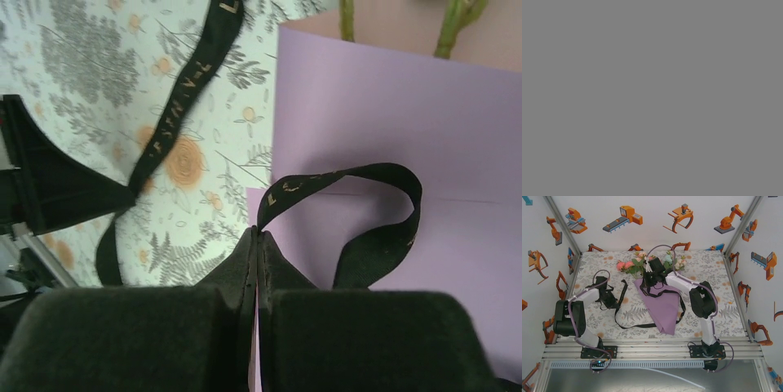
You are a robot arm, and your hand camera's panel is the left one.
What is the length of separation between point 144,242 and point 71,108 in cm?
16.3

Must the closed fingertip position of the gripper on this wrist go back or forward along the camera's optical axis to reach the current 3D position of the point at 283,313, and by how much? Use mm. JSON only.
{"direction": "back", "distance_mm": 114}

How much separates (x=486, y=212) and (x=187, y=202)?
0.698ft

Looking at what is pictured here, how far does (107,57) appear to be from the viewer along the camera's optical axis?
0.952 feet

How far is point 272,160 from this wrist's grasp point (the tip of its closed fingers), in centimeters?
8.7

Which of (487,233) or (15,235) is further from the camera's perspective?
(15,235)

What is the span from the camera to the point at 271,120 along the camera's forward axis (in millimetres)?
218

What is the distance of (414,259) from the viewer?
7.19 inches

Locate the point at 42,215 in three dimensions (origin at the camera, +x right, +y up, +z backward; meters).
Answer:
(-0.159, -0.015, -0.230)

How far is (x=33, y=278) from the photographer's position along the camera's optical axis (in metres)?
0.462

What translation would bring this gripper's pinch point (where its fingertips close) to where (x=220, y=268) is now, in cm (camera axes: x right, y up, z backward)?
(-1.1, -0.3, 5.3)

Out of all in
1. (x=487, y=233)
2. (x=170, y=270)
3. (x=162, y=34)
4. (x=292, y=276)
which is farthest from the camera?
(x=170, y=270)

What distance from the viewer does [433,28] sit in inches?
6.18

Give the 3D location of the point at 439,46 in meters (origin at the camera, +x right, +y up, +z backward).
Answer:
(0.082, 0.069, -0.148)

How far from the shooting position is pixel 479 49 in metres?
0.149

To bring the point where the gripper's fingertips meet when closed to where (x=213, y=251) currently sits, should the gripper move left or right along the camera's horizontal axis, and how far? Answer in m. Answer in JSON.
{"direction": "left", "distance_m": 0.041}

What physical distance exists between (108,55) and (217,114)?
0.442 feet

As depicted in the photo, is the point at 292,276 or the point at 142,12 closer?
the point at 292,276

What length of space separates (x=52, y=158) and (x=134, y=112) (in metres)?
0.081

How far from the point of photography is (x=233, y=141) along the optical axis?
0.239 metres

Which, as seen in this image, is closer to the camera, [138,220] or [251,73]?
[251,73]

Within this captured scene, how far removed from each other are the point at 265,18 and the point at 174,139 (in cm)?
11.9

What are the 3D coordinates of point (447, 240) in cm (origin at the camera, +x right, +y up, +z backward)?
(10.1, -2.5, -17.5)

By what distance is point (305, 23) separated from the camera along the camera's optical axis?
19.0 centimetres

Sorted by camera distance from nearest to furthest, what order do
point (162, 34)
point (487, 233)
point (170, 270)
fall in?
1. point (487, 233)
2. point (162, 34)
3. point (170, 270)

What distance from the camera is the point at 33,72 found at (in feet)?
1.187
